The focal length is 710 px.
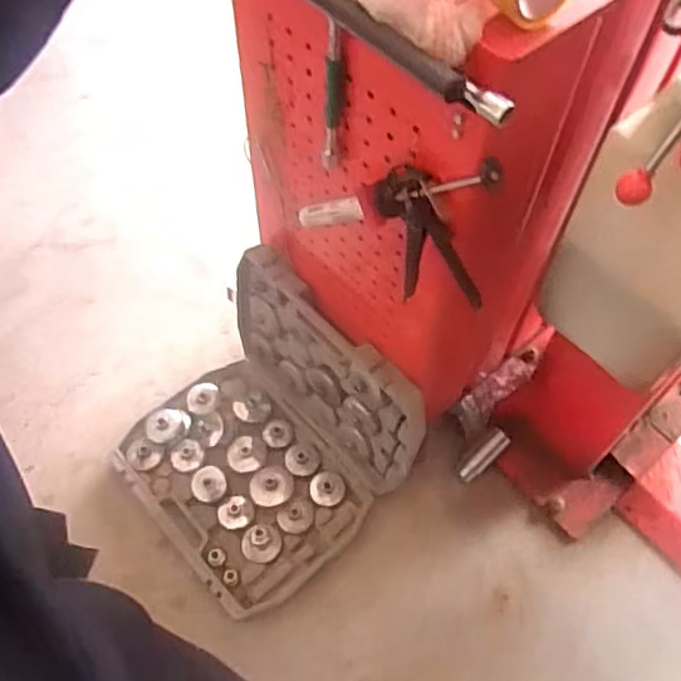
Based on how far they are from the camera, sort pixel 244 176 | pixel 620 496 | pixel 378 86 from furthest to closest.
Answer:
pixel 244 176, pixel 620 496, pixel 378 86

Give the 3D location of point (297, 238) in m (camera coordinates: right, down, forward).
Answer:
(-0.075, -0.178, 1.224)

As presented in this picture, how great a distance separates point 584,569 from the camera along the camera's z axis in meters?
1.42

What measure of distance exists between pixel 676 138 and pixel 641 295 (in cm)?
20.4

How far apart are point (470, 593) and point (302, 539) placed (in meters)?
0.35

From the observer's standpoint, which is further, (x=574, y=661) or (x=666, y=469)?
(x=666, y=469)

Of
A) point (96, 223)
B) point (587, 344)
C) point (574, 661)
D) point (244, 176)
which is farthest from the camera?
point (244, 176)

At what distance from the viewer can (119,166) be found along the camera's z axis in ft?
7.01

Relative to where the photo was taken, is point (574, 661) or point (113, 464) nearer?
point (574, 661)

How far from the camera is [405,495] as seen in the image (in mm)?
1482

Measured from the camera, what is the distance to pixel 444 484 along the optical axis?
4.900 feet

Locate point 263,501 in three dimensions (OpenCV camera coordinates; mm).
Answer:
(-159, 333, 1456)

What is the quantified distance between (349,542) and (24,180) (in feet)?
4.54

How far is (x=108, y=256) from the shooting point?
1799 mm

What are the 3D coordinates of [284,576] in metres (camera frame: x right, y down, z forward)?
(-0.110, 0.466, 1.394)

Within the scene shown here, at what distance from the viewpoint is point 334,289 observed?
1.23m

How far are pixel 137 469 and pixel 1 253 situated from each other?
2.420 ft

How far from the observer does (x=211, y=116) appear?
209.9 cm

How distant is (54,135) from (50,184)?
0.24m

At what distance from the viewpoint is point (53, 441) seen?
152.3 centimetres

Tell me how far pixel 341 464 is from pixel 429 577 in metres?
0.28

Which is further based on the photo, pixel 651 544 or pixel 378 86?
pixel 651 544

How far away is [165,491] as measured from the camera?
1.46 meters
